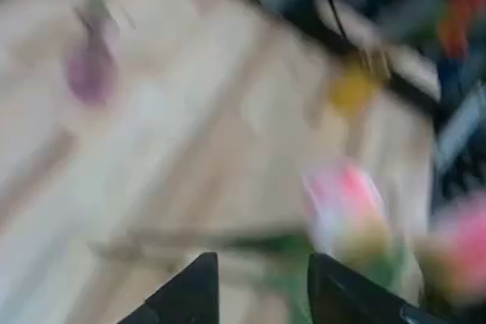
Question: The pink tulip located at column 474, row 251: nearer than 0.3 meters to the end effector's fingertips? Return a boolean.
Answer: True

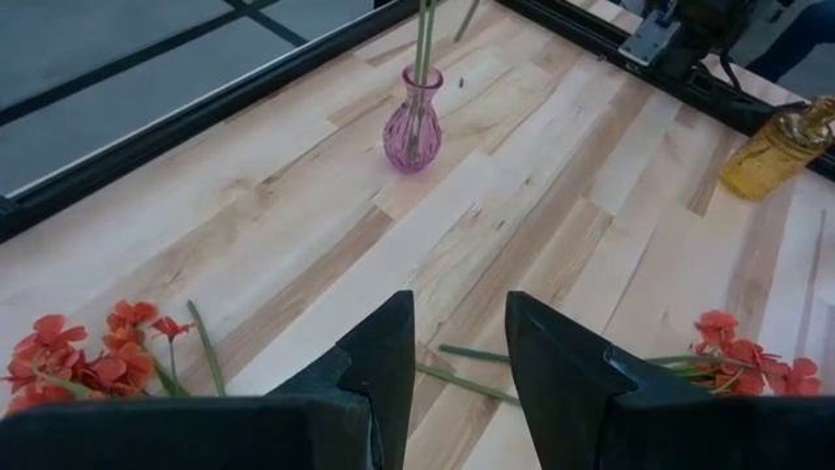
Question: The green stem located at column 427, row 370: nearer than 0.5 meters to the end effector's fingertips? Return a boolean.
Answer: True

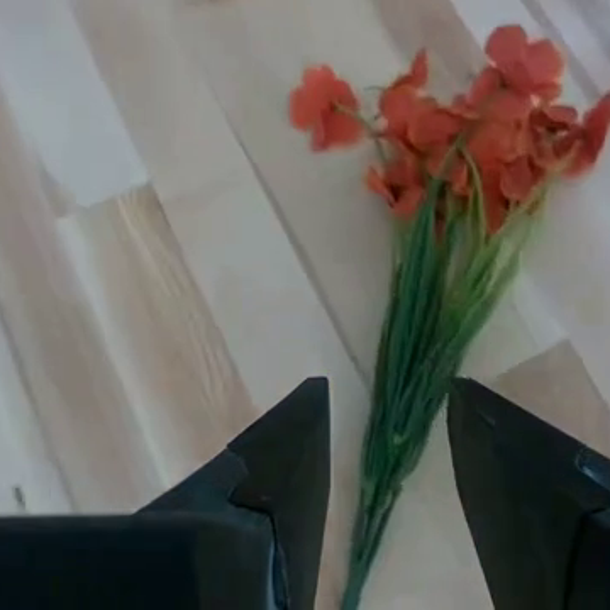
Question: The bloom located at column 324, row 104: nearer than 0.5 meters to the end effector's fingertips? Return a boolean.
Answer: True

